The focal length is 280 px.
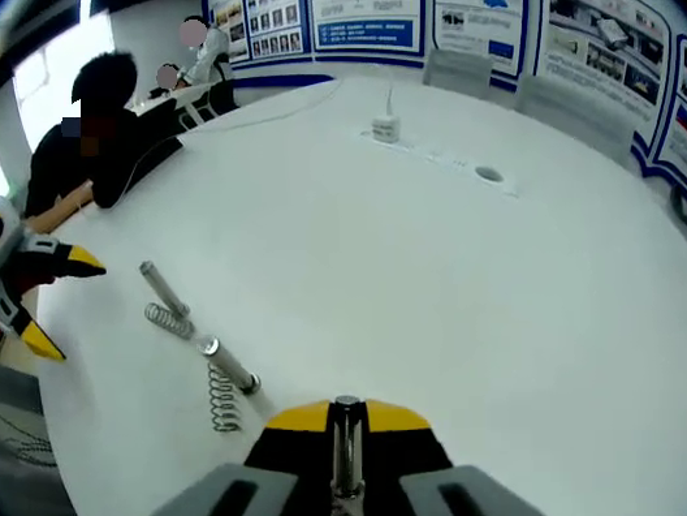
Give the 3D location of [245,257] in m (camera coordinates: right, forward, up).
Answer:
(-0.089, 0.237, 0.001)

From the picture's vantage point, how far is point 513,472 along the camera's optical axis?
10.1cm

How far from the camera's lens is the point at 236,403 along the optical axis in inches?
5.77

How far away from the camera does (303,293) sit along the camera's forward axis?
206mm

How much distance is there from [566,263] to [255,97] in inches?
154.74

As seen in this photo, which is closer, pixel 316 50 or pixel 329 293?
pixel 329 293

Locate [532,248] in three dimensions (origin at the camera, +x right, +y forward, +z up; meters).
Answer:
(0.191, 0.230, 0.012)

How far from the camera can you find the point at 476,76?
130.8 cm

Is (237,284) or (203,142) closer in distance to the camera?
(237,284)

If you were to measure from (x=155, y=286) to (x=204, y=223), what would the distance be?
0.13 meters

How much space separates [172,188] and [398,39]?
2183 mm

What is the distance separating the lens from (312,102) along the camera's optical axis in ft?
2.06

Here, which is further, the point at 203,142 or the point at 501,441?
the point at 203,142

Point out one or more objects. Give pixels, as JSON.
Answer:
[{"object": "pin", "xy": [345, 447]}]

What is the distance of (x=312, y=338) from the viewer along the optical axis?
0.18 metres

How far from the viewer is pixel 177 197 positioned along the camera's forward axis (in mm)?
333

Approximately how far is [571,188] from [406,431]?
467mm

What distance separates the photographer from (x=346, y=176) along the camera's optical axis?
32.6 cm
